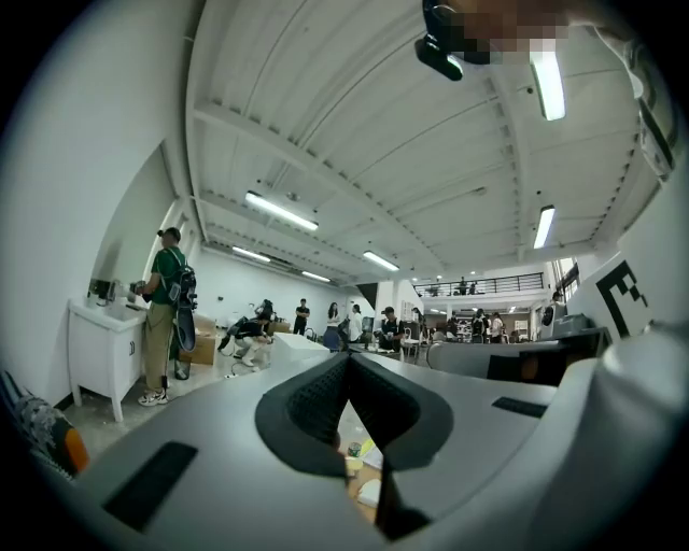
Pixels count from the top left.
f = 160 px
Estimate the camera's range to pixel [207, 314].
I'd estimate 423 centimetres.
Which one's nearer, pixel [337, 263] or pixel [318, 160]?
The nearer one is pixel [318, 160].
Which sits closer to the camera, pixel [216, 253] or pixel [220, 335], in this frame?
Looks like pixel [220, 335].
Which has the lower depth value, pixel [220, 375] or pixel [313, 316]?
Pixel [220, 375] is nearer.
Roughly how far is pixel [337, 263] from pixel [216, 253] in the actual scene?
Just about 397 centimetres.
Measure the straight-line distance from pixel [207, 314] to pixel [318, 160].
approx 554 centimetres
